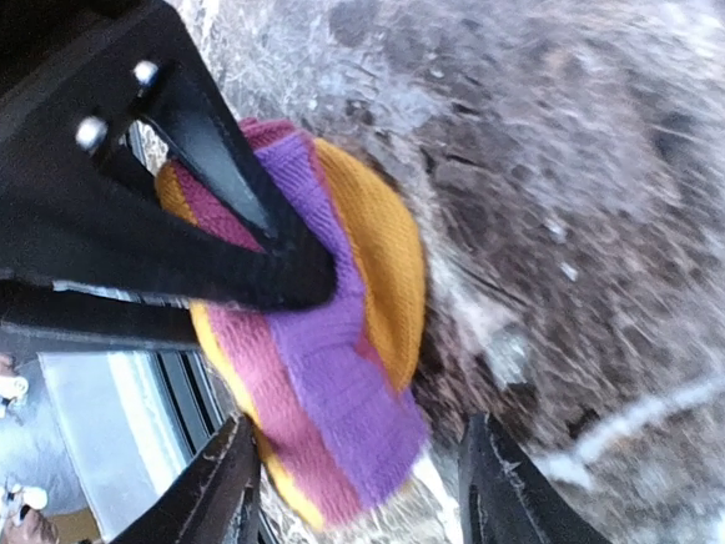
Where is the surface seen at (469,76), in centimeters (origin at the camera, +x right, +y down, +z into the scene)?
(2.4, -4.3, 8.6)

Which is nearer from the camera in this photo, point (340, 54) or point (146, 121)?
point (146, 121)

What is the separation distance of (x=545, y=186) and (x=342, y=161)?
0.157ft

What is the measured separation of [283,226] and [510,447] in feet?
0.20

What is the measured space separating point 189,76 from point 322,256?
4.9 centimetres

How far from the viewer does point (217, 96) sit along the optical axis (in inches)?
3.25

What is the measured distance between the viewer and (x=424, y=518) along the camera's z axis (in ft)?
0.36

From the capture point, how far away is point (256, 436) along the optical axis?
3.07 inches

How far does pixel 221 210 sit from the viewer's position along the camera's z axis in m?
0.09

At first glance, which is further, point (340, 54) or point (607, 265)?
point (340, 54)

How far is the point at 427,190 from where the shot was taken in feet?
0.32

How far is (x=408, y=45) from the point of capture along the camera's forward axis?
0.09 m

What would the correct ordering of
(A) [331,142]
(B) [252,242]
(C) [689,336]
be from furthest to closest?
(A) [331,142] → (B) [252,242] → (C) [689,336]

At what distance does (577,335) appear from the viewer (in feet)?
0.26

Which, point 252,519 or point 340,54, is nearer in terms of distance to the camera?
point 252,519

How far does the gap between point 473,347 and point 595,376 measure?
1.13 inches

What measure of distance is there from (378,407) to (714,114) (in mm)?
89

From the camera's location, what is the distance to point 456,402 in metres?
0.10

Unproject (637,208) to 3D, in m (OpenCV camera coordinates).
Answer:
(0.052, -0.012, 0.069)

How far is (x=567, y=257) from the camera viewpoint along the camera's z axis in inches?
3.12

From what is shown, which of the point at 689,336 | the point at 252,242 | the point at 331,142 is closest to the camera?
the point at 689,336

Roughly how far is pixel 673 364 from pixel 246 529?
3.41 inches

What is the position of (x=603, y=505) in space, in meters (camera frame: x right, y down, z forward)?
(0.055, 0.054, 0.078)
